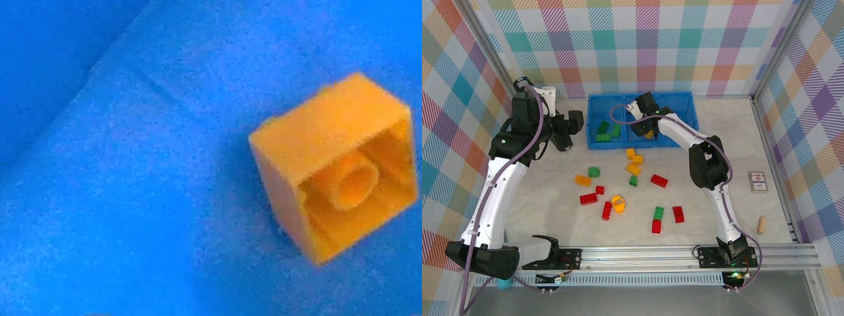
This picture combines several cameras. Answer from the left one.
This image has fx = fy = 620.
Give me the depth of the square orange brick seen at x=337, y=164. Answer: 13.2cm.
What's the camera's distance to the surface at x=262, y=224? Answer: 16.0cm.
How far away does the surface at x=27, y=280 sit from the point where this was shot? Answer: 15.2cm.
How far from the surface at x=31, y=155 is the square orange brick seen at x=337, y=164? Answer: 7.4cm.
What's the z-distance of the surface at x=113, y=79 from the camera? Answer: 15.7cm.
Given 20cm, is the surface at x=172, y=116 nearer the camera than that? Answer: Yes.
